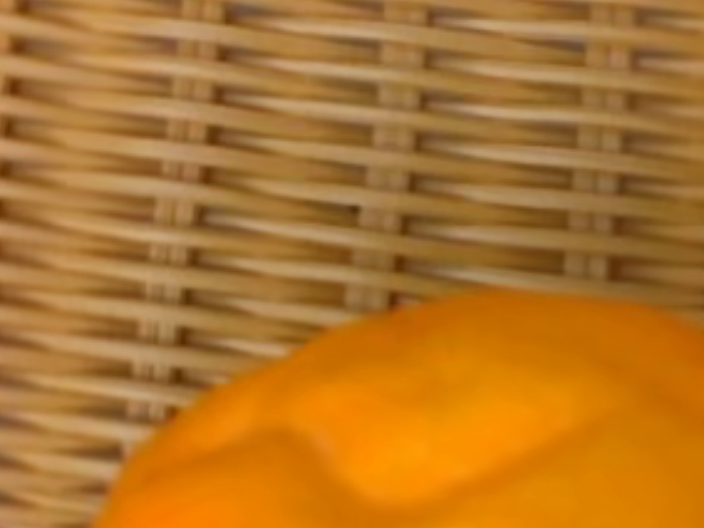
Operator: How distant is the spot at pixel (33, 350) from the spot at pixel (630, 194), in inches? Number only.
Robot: 3.0
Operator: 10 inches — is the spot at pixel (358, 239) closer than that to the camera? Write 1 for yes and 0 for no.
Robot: 1
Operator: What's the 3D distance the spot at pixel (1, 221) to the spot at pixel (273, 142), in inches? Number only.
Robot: 1.4
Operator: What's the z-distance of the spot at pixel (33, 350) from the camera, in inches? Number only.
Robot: 7.5
